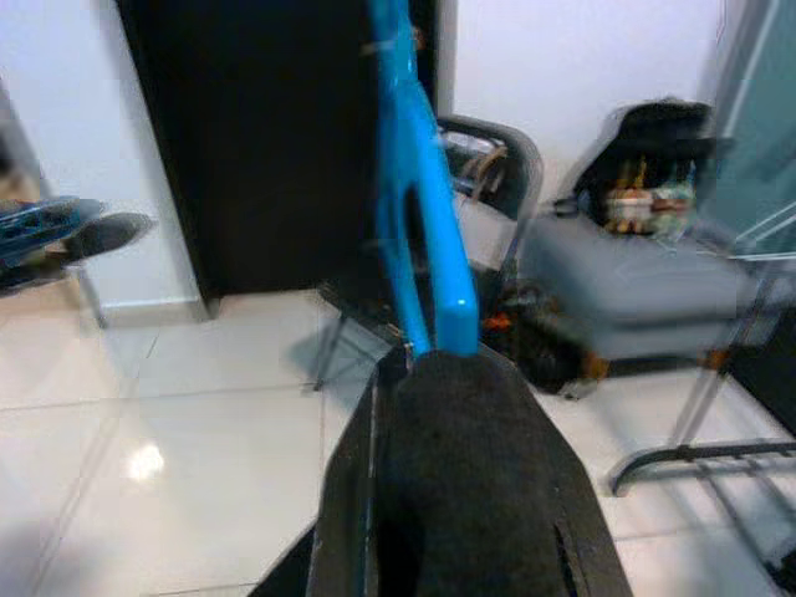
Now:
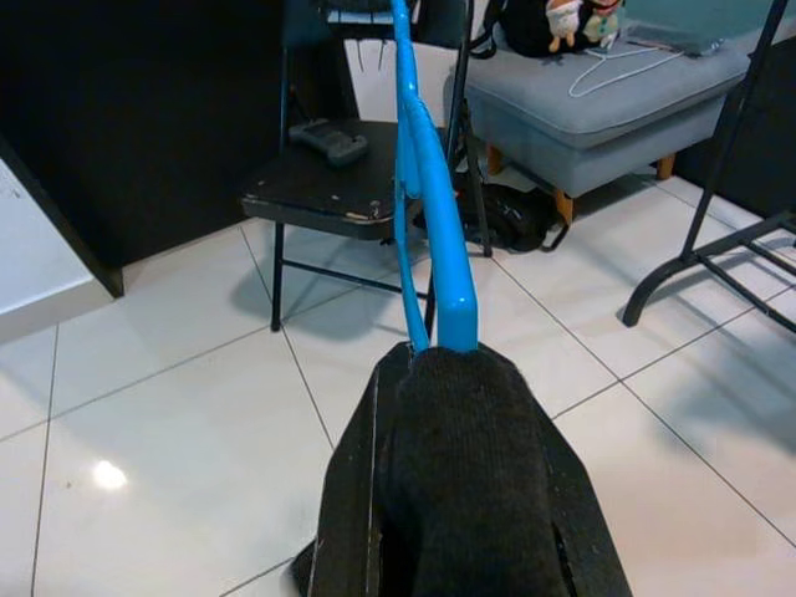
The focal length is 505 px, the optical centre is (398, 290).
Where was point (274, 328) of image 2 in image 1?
[316, 388]
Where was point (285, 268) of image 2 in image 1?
[340, 341]
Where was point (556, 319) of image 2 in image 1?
hidden
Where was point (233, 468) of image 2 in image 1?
[239, 490]
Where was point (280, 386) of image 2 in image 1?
[301, 437]
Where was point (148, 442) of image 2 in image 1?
[188, 444]
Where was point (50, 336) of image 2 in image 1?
[154, 333]
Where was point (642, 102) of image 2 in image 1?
[682, 300]
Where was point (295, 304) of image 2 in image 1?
[338, 373]
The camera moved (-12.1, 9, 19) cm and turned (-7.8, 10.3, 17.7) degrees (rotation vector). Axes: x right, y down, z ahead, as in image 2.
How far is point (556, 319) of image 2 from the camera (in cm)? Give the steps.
Match in image 1: hidden, so can't triangulate
Depth by eye ≈ 112.4 cm
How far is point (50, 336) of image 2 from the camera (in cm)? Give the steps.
Match in image 1: (154, 333)
Lens distortion: small
With the camera's turn undone = (154, 333) rotated by (7.8, -10.3, -17.7) degrees = (53, 360)
Disparity in y = 360 - 336 = 24 px
Pixels from centre = 360 - 290 = 70 px
Depth = (focal length * move down - pixels from centre * move ahead) / disparity = (505 * 9 - 70 * 19) / 24 = (4545 - 1330) / 24 = 3215 / 24 = 134.0 cm
